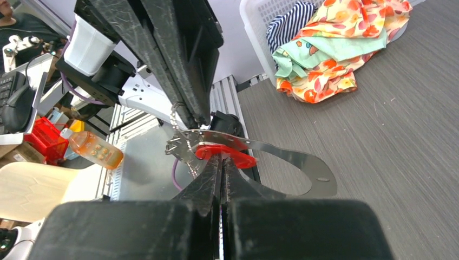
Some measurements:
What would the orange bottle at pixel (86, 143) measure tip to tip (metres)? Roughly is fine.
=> 0.20 metres
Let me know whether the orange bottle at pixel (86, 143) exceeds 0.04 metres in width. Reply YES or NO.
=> YES
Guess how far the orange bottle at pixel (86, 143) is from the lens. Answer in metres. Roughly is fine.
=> 0.73 metres
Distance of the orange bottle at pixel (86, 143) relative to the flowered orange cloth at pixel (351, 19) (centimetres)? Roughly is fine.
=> 81 centimetres
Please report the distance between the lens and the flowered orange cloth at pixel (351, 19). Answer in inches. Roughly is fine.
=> 21 inches
